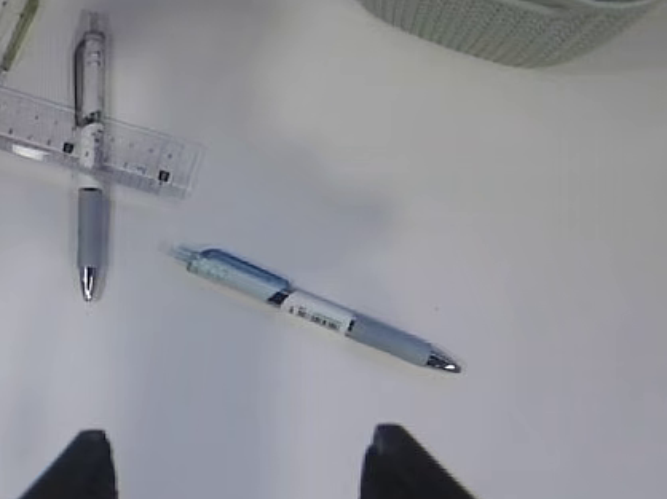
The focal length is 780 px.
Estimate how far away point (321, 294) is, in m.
0.382
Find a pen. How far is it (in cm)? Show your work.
Position in the image: (216, 267)
Edges: (172, 247), (460, 367)
Apparent span = √((460 − 172)² + (367 − 247)²) = 312 px
Physical span ≈ 14.9 cm
Distance from the camera = focal length × physical span / apparent span = 780 × 14.9 / 312 = 37.2 cm
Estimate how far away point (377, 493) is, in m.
0.106
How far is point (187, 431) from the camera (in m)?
0.373
